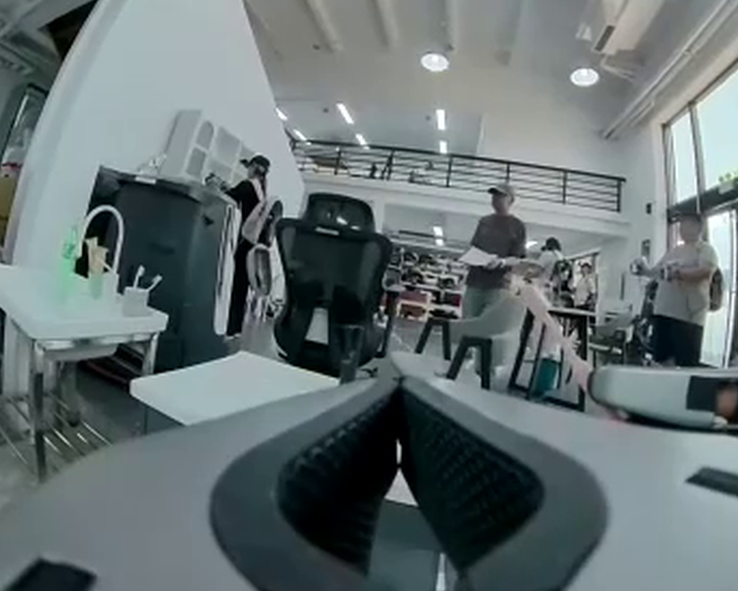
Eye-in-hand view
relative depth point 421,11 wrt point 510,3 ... 0.89 m
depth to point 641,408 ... 0.14 m
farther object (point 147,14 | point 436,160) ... Point 436,160
